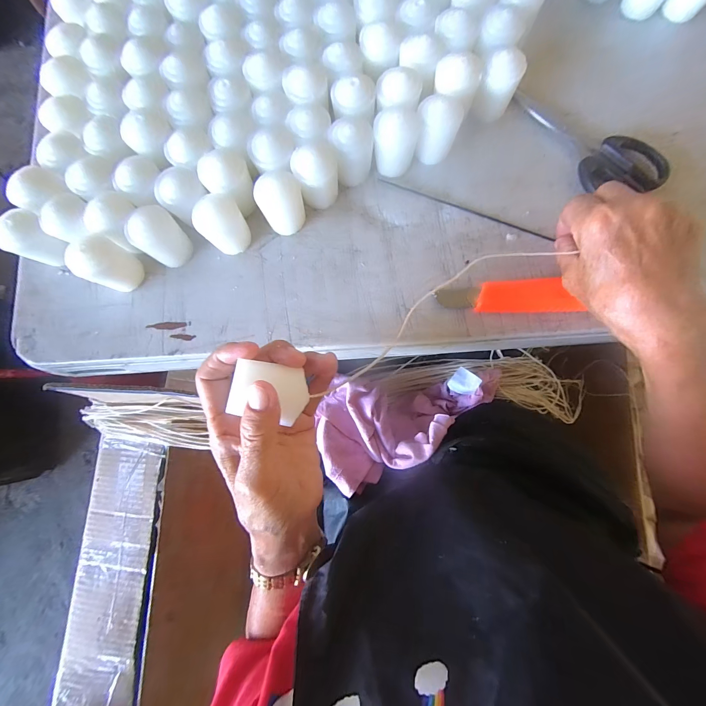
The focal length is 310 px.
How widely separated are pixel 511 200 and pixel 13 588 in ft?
5.512

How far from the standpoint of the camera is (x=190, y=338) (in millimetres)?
283

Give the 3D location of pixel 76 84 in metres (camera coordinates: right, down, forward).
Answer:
(-0.245, -0.237, 0.278)

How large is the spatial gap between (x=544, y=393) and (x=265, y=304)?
0.400 metres

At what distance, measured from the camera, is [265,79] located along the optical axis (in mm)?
272

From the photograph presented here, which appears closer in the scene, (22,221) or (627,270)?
(627,270)

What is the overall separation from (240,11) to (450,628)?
0.498m

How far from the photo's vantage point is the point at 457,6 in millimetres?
276

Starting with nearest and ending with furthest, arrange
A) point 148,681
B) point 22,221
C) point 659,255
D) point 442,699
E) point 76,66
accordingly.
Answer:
point 442,699, point 659,255, point 22,221, point 76,66, point 148,681

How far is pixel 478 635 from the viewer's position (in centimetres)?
15.4

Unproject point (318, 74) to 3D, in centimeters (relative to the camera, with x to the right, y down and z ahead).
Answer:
(-3.0, -24.2, 27.2)

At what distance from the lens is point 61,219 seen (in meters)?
0.253

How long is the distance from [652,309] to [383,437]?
0.283m

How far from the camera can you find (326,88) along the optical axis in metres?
0.273

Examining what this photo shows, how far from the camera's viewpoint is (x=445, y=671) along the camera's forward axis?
0.149m

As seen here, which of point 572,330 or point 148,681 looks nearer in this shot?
point 572,330

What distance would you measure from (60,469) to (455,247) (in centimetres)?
135.8

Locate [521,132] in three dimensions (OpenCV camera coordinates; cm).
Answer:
(15.9, -20.9, 29.7)

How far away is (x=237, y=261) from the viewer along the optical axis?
29.0 centimetres

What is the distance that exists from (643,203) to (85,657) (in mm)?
789

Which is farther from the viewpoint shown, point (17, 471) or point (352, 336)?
point (17, 471)

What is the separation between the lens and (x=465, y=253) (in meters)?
0.284

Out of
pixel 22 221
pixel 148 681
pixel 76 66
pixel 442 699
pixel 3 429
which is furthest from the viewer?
pixel 3 429
